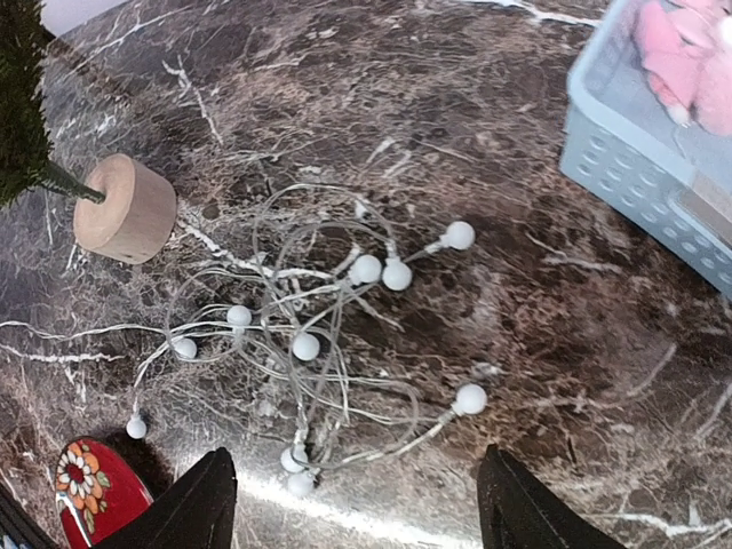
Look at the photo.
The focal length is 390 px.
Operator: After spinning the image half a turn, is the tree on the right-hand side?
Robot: yes
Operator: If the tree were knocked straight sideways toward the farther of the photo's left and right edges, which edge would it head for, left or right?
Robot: right
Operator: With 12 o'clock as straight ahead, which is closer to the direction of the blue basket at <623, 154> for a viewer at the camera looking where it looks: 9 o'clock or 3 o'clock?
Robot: 3 o'clock
